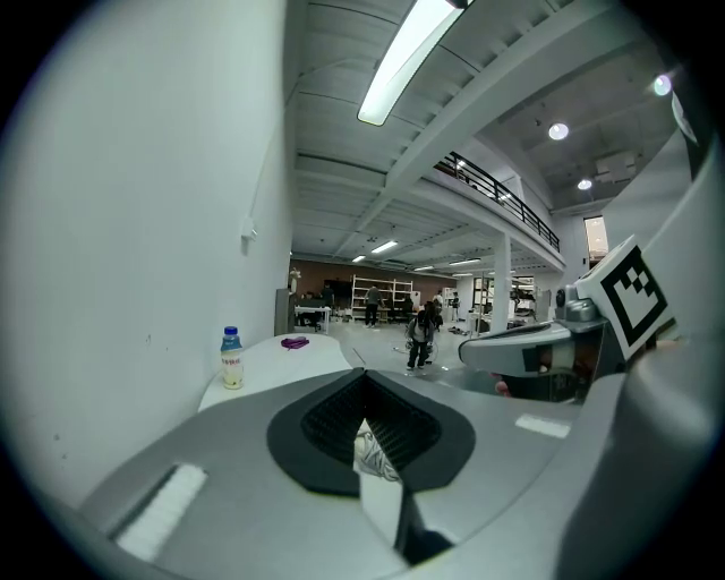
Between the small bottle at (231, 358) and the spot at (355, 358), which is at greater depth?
The spot at (355, 358)

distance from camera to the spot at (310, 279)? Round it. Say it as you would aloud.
Five hundred fourteen centimetres

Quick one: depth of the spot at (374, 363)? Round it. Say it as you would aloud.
Three hundred six centimetres

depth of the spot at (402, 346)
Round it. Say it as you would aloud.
Four hundred thirteen centimetres

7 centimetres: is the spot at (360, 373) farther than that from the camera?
Yes

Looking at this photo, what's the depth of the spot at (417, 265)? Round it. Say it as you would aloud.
Five hundred thirteen centimetres

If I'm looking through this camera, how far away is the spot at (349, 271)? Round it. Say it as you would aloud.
Five hundred thirty-three centimetres

